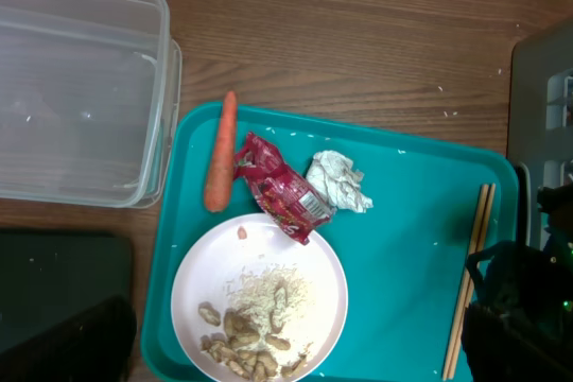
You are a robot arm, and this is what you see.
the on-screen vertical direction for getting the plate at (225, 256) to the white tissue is up
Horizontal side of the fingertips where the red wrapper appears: left
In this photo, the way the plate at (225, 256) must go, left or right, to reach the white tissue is right.
